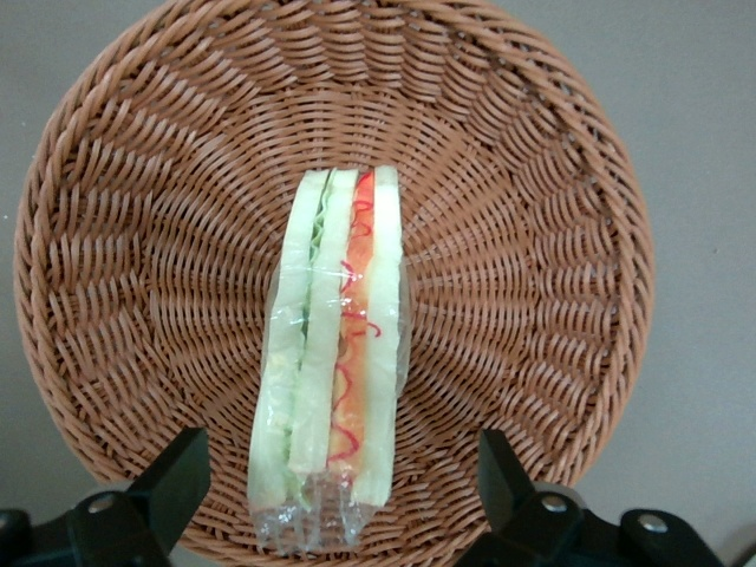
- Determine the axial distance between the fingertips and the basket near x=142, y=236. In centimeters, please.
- 9.8 centimetres
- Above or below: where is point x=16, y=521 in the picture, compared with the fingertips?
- below
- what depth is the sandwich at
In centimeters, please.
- 16.0 centimetres
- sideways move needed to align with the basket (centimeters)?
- 11.8 centimetres to the left
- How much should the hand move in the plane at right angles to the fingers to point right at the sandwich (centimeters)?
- 0.4 centimetres to the left / 1.8 centimetres up
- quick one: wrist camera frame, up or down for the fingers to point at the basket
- up
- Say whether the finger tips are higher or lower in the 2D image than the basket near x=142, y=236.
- lower
